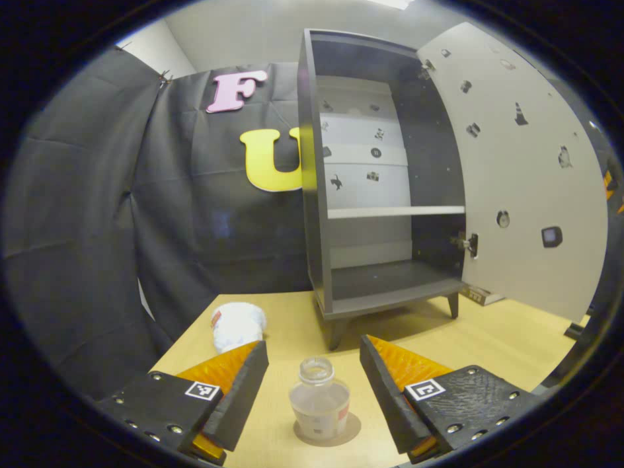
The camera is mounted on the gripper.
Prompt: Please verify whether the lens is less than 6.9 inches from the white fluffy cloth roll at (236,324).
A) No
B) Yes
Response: A

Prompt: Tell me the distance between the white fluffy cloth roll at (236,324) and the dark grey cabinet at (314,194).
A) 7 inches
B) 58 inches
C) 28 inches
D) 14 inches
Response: D

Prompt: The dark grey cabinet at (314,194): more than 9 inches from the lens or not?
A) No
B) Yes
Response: B

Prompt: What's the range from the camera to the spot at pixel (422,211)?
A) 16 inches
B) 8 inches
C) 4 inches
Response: A

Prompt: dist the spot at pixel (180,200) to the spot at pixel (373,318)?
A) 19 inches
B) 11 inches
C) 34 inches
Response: C

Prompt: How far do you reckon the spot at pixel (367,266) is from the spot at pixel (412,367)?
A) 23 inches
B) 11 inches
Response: A

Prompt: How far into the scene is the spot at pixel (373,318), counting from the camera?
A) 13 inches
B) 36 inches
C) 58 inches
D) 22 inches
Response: D

